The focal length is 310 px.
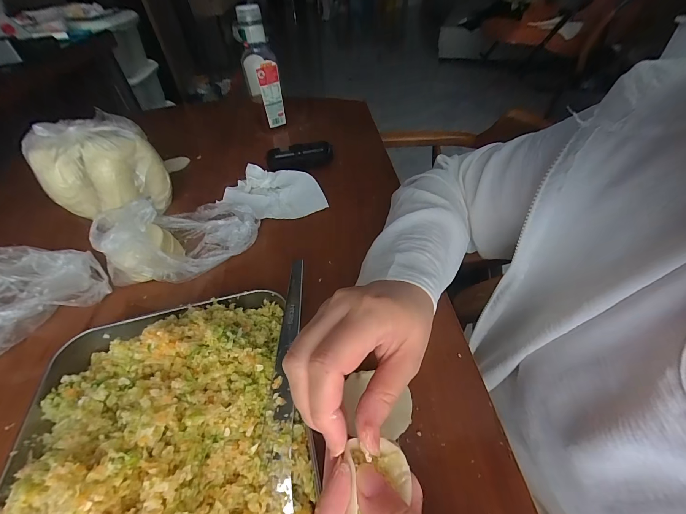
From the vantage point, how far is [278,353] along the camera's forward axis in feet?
0.800

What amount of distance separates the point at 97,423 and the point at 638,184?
0.387m

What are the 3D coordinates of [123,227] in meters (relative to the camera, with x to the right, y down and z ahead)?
(-0.234, -0.031, 0.326)

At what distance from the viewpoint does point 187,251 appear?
15.68 inches

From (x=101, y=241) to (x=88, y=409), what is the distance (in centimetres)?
19.2

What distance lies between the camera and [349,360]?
15.9cm

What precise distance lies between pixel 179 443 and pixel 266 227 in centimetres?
27.6

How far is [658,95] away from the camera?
0.676ft

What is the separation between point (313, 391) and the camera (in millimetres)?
154

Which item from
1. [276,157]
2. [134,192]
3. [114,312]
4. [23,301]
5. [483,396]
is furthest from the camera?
[276,157]

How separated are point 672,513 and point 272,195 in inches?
19.19

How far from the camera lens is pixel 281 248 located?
0.384m

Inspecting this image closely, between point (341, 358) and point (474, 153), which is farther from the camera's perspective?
point (474, 153)

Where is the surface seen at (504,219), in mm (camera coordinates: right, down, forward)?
(172, -40, 325)

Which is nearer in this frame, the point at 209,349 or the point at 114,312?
the point at 209,349

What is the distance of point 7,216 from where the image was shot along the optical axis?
475 mm

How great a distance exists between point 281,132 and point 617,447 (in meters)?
0.695

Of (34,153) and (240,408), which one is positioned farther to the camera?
(34,153)

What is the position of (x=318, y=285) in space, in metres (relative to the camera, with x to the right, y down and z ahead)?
(-0.028, 0.032, 0.349)

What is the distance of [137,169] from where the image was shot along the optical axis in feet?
1.351

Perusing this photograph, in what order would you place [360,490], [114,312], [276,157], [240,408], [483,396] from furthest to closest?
[276,157] → [114,312] → [483,396] → [240,408] → [360,490]

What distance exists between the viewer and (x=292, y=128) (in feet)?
2.227
